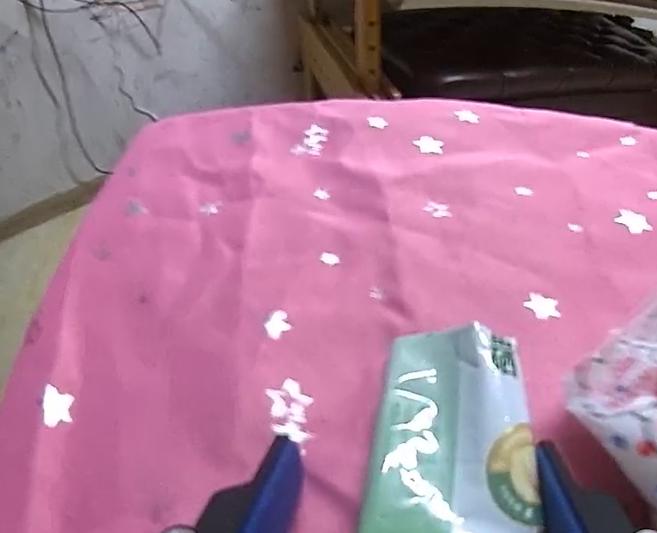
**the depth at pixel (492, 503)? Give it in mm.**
89

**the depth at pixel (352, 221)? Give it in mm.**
184

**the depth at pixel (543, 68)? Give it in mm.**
902

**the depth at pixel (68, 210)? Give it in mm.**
1525

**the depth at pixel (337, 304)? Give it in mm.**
157

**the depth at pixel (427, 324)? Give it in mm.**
148

